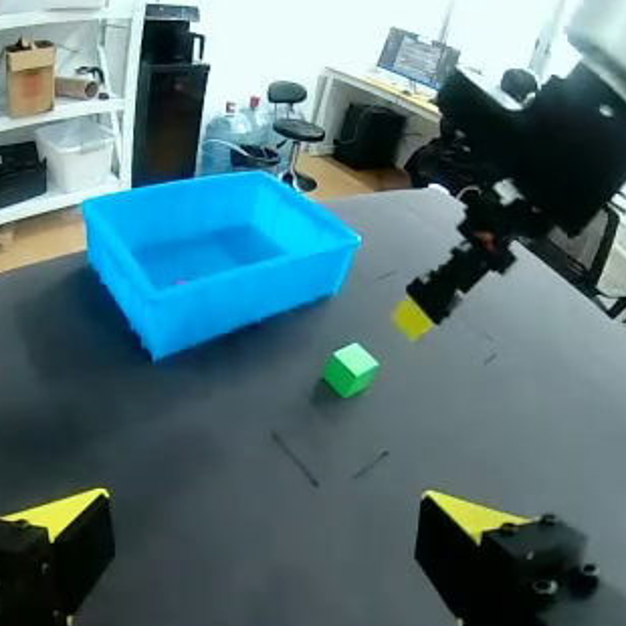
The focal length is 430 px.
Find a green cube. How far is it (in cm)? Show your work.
Pixel: (350, 372)
Opposite edges: (331, 388), (367, 352)
Span in the image = sqrt((367 - 331)**2 + (388 - 352)**2) = 51 px
Real span ~ 4.2 cm
Depth = focal length * real span / span in the image = 430 * 4.2 / 51 = 35.4 cm
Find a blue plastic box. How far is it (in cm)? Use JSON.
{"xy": [200, 257], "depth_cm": 44.7}
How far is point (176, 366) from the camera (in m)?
0.34
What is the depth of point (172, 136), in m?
1.88
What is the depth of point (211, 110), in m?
2.11
